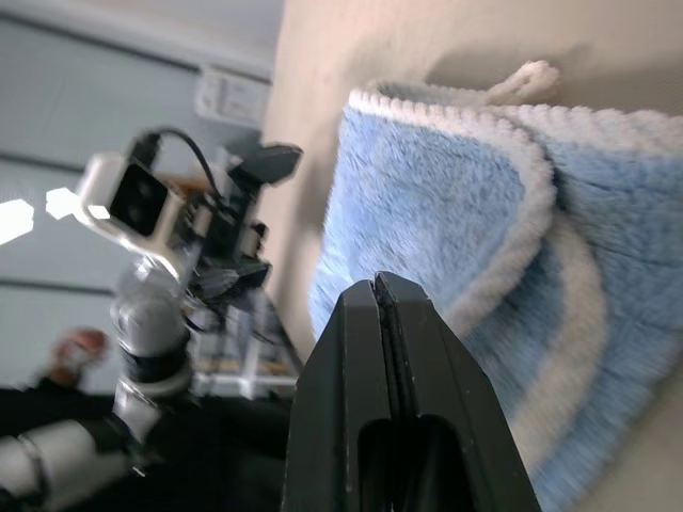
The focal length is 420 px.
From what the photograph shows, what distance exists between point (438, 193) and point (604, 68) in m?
0.05

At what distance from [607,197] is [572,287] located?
0.067 feet

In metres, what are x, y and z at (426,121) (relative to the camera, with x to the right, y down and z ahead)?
(0.030, -0.045, 0.140)

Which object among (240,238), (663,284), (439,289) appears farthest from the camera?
(240,238)

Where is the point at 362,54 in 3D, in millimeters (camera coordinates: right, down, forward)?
(16, -126, 262)

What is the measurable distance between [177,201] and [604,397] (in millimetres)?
263

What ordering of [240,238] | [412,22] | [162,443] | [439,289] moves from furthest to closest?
[162,443], [240,238], [412,22], [439,289]

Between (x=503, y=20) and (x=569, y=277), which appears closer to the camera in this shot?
(x=569, y=277)

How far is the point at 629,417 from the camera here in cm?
9.0

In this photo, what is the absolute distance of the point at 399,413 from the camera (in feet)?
0.20

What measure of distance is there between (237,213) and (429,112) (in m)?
0.19

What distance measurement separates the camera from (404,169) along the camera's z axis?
5.71 inches

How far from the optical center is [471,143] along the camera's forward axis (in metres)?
0.12

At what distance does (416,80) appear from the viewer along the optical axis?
0.629 feet

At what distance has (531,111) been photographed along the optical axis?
0.358 ft

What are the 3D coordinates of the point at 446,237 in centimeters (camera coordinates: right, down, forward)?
(3.2, -0.5, 12.4)

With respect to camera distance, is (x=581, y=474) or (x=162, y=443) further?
(x=162, y=443)

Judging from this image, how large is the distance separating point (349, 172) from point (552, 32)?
0.09 metres

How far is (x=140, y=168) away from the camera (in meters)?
0.27

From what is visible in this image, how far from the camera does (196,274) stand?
268 millimetres

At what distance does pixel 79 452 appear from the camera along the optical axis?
1.261 ft

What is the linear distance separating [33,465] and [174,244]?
0.26 metres

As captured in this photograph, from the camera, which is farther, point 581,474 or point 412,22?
point 412,22
